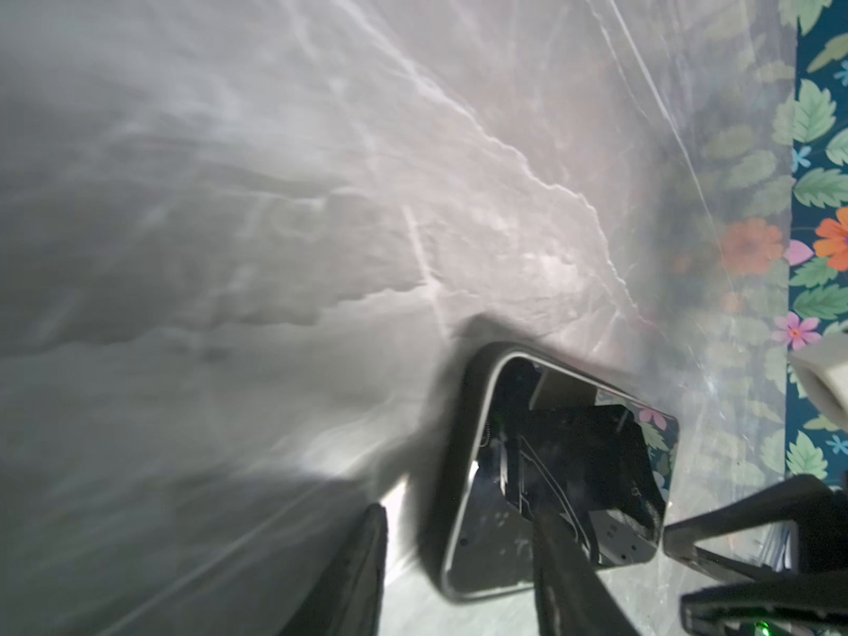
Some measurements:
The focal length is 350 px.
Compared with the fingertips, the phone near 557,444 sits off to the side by 3.7 cm to the right.
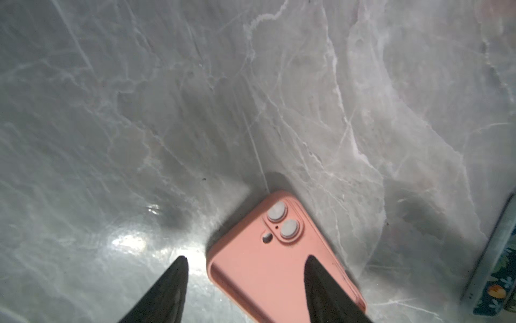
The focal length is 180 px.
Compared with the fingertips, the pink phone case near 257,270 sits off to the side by 0.8 cm to the right.
